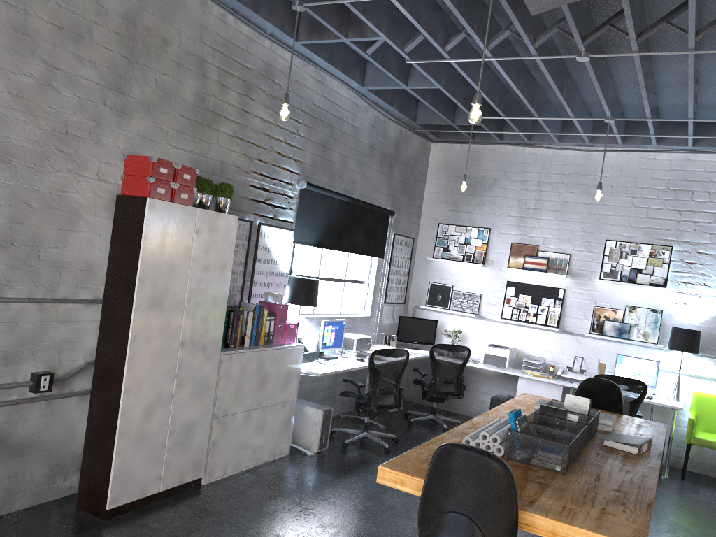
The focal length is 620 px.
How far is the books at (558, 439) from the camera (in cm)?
354.8
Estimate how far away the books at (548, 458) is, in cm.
325.0
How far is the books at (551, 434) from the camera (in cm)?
354.9
